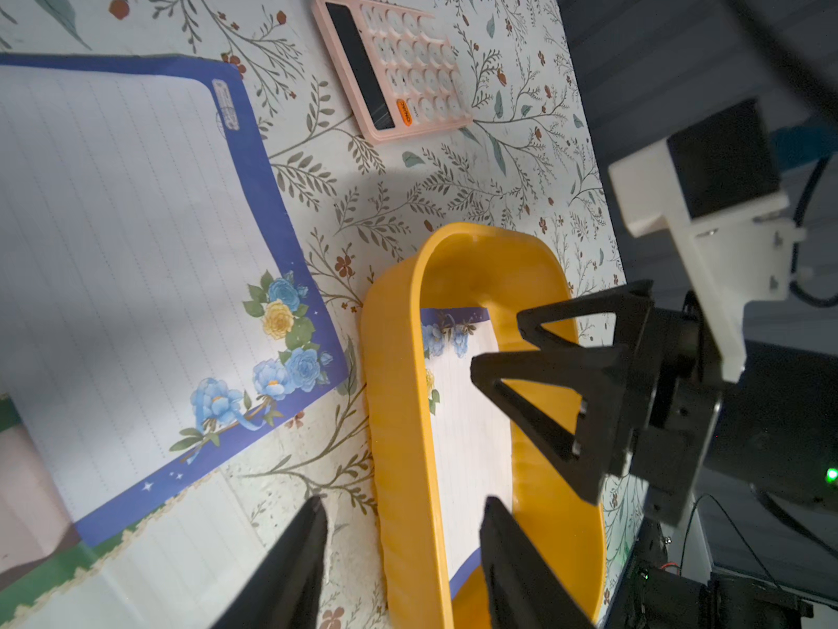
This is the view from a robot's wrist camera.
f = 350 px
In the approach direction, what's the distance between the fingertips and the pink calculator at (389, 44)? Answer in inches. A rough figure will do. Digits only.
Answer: 9
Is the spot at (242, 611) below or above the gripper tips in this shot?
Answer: below
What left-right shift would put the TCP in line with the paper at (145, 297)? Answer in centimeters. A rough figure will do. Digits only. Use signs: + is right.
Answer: -11
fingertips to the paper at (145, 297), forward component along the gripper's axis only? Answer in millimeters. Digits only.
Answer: 74
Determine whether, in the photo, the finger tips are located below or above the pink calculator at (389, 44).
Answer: below
